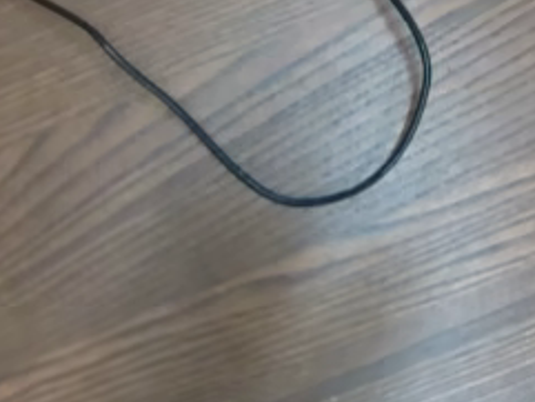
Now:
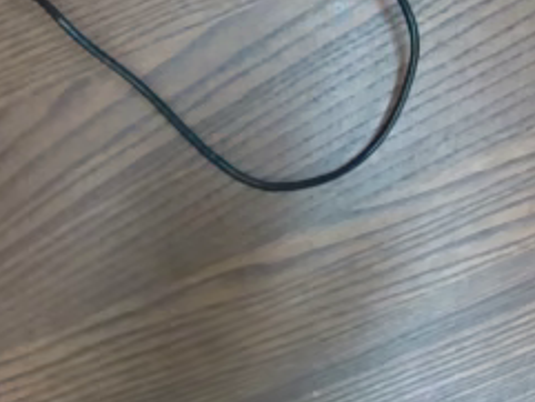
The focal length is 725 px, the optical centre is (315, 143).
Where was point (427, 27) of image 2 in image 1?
[439, 57]
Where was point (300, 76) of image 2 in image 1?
[322, 101]
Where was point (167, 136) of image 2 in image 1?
[199, 155]
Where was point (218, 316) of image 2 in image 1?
[243, 324]
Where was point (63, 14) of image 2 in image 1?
[108, 41]
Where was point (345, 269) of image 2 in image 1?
[362, 281]
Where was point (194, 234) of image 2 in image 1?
[222, 246]
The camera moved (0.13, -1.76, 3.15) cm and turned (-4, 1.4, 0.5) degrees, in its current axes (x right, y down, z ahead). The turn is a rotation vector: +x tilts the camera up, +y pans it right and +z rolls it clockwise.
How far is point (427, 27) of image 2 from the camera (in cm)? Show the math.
Match in image 1: (439, 57)
Lens distortion: small
With the camera's turn undone = (439, 57) rotated by (4, -1.4, -0.5) degrees = (421, 5)
Parallax in y = 5 - 27 = -22 px
Pixels from centre = 5 - 143 = -138 px
Depth = (focal length * move down - pixels from centre * move ahead) / parallax = (725 * (-1.76) - (-138) * 3.15) / (-22) = (-1276 - (-434.7)) / (-22) = -841.3 / (-22) = 38.2 cm
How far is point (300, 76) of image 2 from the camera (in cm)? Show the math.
Match in image 1: (322, 101)
Lens distortion: small
With the camera's turn undone = (322, 101) rotated by (4, -1.4, -0.5) degrees = (304, 50)
Parallax in y = 50 - 76 = -26 px
Pixels from centre = 50 - 143 = -93 px
Depth = (focal length * move down - pixels from centre * move ahead) / parallax = (725 * (-1.76) - (-93) * 3.15) / (-26) = (-1276 - (-292.95)) / (-26) = -983.05 / (-26) = 37.8 cm
